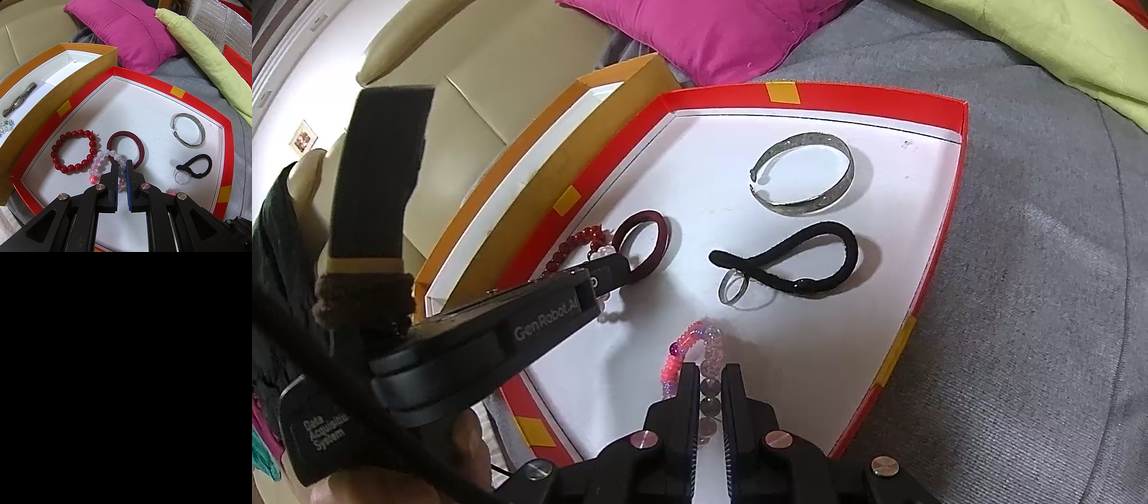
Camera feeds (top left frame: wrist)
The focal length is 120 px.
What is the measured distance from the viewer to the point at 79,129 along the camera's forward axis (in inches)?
6.08

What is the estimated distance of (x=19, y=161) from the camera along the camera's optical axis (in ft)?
0.328

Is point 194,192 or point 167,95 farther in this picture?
point 167,95

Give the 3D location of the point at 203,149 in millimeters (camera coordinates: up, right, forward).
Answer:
(-35, 124, 159)

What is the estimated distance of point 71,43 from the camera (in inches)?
9.62

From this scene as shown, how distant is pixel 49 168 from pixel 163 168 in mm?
148

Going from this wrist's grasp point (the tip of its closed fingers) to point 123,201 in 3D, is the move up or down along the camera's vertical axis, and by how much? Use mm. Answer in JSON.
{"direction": "down", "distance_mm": 41}

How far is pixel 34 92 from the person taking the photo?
0.651ft

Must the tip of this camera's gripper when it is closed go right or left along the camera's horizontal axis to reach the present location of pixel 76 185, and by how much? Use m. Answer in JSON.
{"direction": "left", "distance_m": 0.051}

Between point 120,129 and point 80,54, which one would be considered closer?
point 120,129

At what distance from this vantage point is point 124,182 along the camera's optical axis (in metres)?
0.118

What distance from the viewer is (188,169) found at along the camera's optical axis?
0.420 feet

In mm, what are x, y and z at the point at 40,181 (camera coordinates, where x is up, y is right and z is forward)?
(-71, -111, 112)

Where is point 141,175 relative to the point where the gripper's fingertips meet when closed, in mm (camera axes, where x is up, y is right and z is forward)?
(1, 21, -34)

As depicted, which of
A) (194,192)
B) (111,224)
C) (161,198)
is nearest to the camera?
(161,198)

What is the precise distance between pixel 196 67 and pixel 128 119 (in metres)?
0.353

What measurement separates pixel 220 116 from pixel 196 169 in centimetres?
12.0

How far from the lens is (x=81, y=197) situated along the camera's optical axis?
70 mm

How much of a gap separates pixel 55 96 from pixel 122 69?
140mm

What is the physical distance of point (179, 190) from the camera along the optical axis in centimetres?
12.3

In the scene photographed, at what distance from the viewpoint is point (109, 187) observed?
80mm

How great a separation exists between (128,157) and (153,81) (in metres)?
0.148

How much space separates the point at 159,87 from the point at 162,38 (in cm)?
20.1

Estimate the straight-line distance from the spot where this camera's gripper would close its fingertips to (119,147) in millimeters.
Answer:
27

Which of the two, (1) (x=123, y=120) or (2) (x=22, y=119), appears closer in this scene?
(2) (x=22, y=119)

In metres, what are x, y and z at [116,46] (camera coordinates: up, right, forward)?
(0.190, -0.020, 0.240)

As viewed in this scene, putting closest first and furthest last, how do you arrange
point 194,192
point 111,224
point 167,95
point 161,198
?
1. point 161,198
2. point 111,224
3. point 194,192
4. point 167,95
